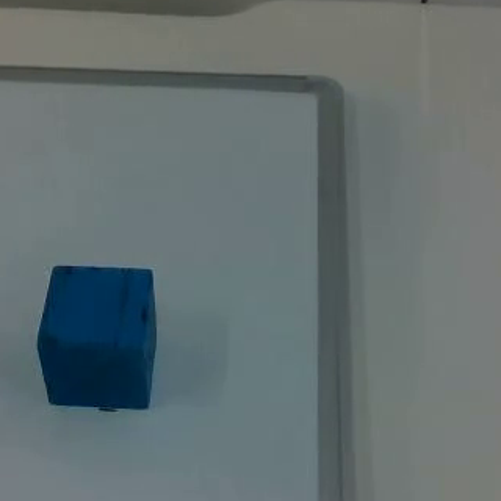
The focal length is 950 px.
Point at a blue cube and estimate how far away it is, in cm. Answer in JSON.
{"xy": [97, 320], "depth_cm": 44.1}
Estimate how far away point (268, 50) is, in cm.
68.4
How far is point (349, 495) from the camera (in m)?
0.444
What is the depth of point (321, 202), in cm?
57.2
